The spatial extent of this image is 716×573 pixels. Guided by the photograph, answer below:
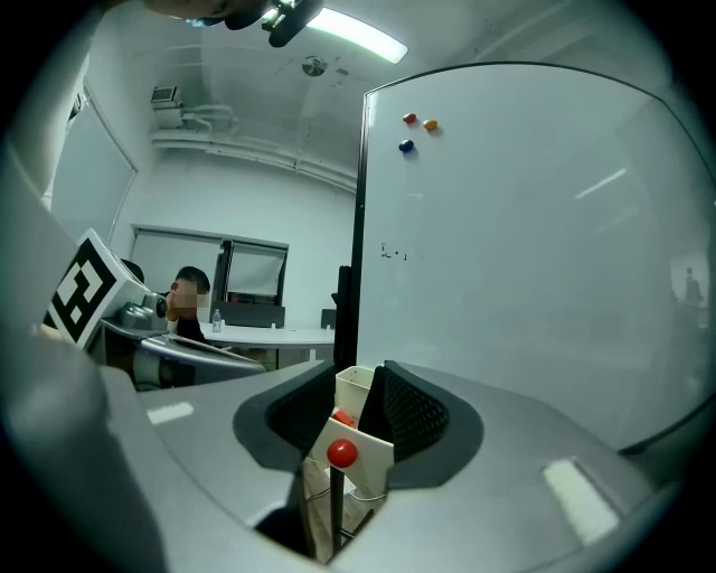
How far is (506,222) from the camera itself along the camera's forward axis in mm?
178

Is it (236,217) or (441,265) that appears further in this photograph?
(236,217)

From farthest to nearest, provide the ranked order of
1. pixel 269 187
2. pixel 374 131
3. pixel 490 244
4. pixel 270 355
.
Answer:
pixel 270 355
pixel 269 187
pixel 374 131
pixel 490 244

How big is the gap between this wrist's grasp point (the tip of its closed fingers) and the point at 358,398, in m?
0.135

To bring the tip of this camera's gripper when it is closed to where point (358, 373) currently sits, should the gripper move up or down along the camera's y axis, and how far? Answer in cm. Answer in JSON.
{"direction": "down", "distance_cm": 9.4}

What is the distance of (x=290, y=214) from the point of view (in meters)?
2.044

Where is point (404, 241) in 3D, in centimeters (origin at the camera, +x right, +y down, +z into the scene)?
(7.1, -6.0, 25.1)

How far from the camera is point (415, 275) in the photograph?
23.5cm

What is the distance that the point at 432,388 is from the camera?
0.069 meters

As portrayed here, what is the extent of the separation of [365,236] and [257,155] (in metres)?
2.365

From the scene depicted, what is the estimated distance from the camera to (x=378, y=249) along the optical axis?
27.2 cm

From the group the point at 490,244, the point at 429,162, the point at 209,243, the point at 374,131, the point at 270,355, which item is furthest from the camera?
the point at 270,355

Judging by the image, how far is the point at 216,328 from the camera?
1.180m

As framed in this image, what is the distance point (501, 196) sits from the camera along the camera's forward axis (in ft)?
0.600

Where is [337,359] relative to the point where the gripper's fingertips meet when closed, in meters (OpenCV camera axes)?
(-0.029, 0.082, 0.161)

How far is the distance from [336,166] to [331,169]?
0.075 metres

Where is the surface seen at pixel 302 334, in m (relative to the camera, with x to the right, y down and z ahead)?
(-0.585, 0.565, 1.674)

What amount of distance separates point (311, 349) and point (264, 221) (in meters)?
1.637

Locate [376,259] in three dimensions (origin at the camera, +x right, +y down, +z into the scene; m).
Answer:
(0.029, -0.034, 0.271)

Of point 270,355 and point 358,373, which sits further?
point 270,355

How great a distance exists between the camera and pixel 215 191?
159.0cm

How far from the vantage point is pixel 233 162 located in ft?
5.447

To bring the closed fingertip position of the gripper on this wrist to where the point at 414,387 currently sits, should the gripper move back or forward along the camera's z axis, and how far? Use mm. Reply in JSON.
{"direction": "back", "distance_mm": 32}

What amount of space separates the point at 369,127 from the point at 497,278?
431 millimetres

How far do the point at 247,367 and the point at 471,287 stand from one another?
254 millimetres

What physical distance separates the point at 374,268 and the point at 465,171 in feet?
0.709
